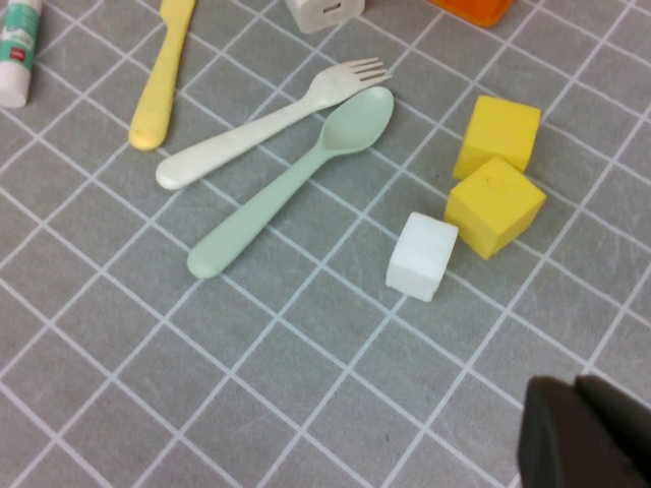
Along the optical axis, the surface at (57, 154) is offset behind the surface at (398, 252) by 0.066 metres.
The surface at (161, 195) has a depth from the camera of 0.369 metres.
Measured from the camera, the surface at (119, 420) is 0.321 metres away.
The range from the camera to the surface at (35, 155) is 0.382 metres.
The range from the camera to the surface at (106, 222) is 0.363 metres.
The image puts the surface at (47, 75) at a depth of 0.404 metres.
